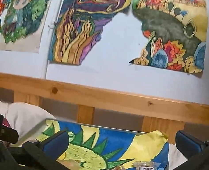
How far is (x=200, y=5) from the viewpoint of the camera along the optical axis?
450 mm

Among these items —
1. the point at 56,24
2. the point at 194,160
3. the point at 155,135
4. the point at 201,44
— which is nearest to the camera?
the point at 194,160

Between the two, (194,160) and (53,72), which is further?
(53,72)

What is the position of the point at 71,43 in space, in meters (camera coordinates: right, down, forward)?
(-0.117, -0.142, 0.551)

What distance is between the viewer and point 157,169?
29.0 centimetres

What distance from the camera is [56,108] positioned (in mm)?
500

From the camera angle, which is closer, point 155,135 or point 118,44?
point 155,135

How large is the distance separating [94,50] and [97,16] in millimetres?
121

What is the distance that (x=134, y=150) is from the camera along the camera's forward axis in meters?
0.382

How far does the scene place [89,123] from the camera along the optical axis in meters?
0.466

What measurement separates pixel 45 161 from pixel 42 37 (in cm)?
59.1

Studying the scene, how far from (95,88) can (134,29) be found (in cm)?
23.1

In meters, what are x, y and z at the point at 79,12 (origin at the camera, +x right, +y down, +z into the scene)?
(-0.095, -0.257, 0.545)

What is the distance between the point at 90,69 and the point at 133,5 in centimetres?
25.9

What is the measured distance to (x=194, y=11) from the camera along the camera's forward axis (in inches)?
17.84

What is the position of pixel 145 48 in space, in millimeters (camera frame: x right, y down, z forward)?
(129, -114, 499)

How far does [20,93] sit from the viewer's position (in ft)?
1.725

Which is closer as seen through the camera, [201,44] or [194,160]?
[194,160]

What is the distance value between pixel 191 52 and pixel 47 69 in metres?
0.495

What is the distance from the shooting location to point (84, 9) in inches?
21.29

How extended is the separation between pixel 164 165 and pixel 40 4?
68.7 centimetres

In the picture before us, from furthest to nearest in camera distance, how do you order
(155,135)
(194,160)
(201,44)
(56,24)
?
(56,24) → (201,44) → (155,135) → (194,160)

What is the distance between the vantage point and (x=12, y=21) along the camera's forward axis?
61.6 cm
